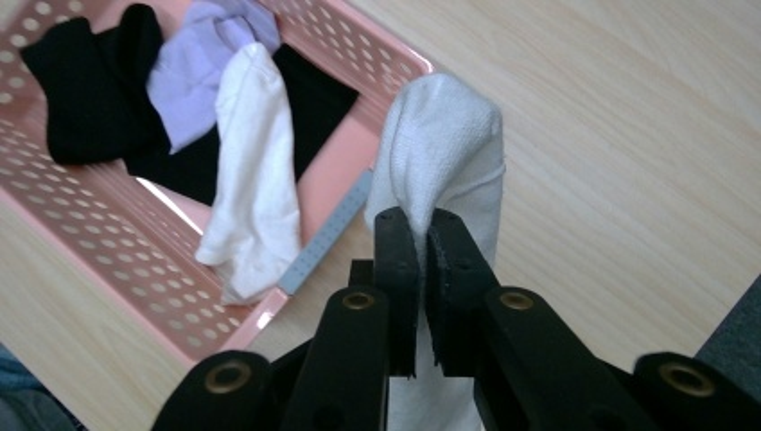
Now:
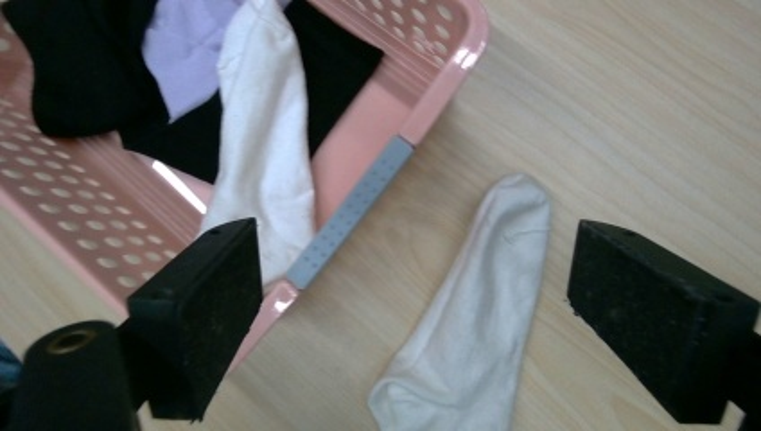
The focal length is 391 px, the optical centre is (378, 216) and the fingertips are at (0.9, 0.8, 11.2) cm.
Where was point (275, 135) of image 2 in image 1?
[265, 164]
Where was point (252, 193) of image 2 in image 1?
[245, 213]
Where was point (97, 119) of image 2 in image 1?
[105, 149]
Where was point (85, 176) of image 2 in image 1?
[94, 200]
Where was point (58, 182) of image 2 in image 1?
[73, 205]
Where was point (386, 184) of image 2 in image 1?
[360, 206]
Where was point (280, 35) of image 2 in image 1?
[270, 79]
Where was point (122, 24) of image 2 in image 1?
[130, 66]
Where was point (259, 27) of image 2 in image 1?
[252, 73]
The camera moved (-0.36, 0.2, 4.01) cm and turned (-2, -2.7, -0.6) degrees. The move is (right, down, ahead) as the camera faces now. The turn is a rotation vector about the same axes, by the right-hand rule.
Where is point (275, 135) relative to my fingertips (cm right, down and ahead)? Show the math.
Match in image 1: (265, 164)
Lens distortion: small
With the camera's turn undone = (265, 164) rotated by (2, 2.7, 0.6) degrees = (285, 150)
Parallax in y = 150 − 135 = 15 px
Pixels from centre = 150 − 216 = -66 px
Depth = (focal length × move down − pixels from centre × move ahead) ÷ parallax = (391 × 0.2 − (-66) × 4.01) ÷ 15 = (78.2 − (-264.66)) ÷ 15 = 342.86 ÷ 15 = 22.9 cm
Right of the camera = (x − centre x) × depth ÷ focal length = (275 − 378) × 22.9 ÷ 391 = -6.0 cm
Down from the camera = (y − centre y) × depth ÷ focal length = (135 − 216) × 22.9 ÷ 391 = -4.7 cm
Offset = (right, down, depth) − fingertips = (-6.0, -4.7, 22.9) − (0.9, 0.8, 11.2) = (-6.9, -5.5, 11.7) cm
Between the fingers? no
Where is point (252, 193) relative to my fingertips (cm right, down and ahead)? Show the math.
Match in image 1: (245, 213)
Lens distortion: small
With the camera's turn undone = (245, 213) rotated by (2, 2.7, 0.6) degrees = (265, 198)
Parallax in x = 265 − 252 = 13 px
Pixels from centre = 265 − 378 = -113 px
Depth = (focal length × move right − pixels from centre × move ahead) ÷ parallax = (391 × (-0.36) − (-113) × 4.01) ÷ 13 = (-140.76 − (-453.13)) ÷ 13 = 312.37 ÷ 13 = 24.0 cm
Right of the camera = (x − centre x) × depth ÷ focal length = (252 − 378) × 24.0 ÷ 391 = -7.7 cm
Down from the camera = (y − centre y) × depth ÷ focal length = (193 − 216) × 24.0 ÷ 391 = -1.4 cm
Offset = (right, down, depth) − fingertips = (-7.7, -1.4, 24.0) − (0.9, 0.8, 11.2) = (-8.6, -2.2, 12.8) cm
Between the fingers? no
